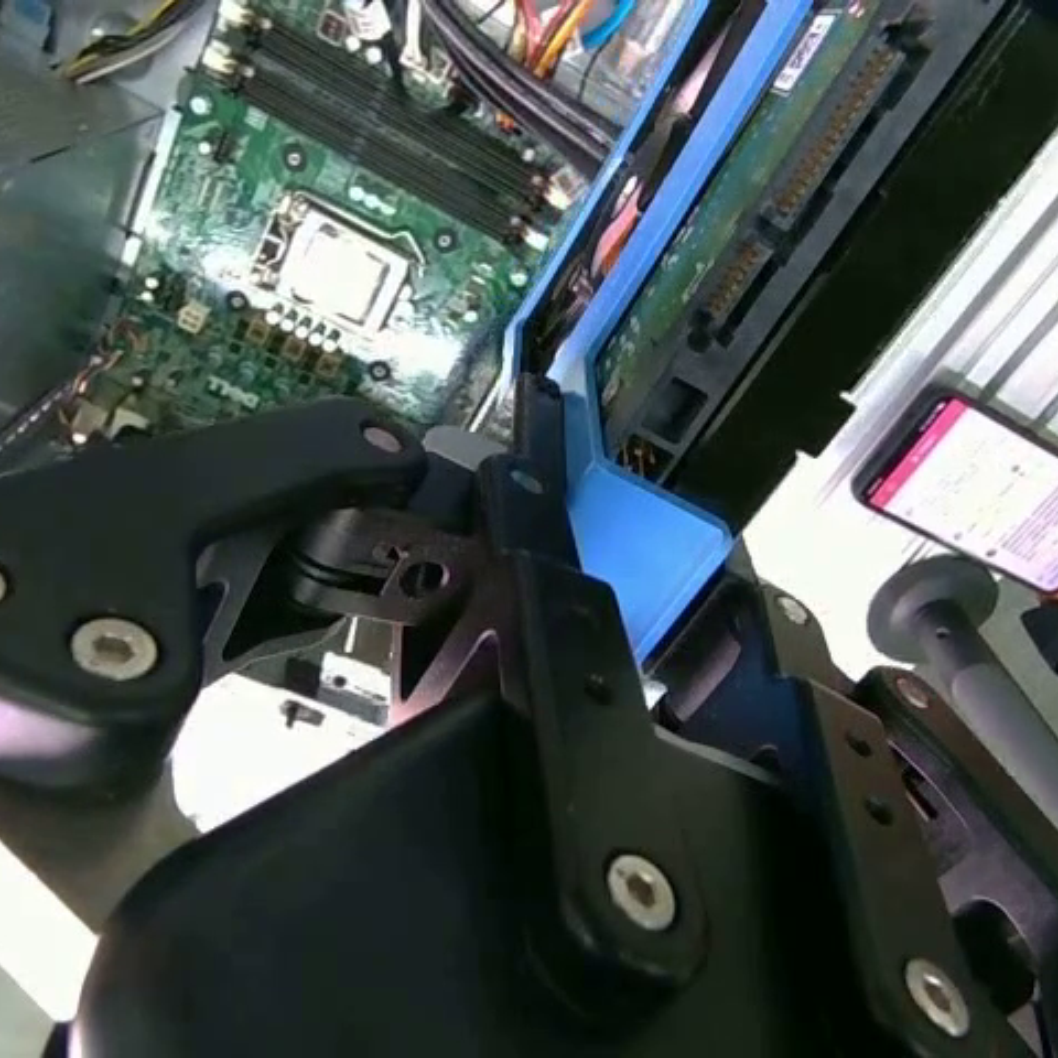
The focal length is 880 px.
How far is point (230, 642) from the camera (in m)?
0.099
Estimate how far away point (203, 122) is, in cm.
37.8
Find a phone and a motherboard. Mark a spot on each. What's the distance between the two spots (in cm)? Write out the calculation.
Phone: pixel (962, 474), depth: about 48.4 cm
Motherboard: pixel (344, 232), depth: about 39.9 cm
Offset across the image: about 34.1 cm
Depth offset = 48.4 - 39.9 = 8.5 cm
Straight-line distance = sqrt(offset across the image^2 + depth offset^2) = sqrt(34.1^2 + 8.5^2) = 35.1 cm
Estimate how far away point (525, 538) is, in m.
0.105
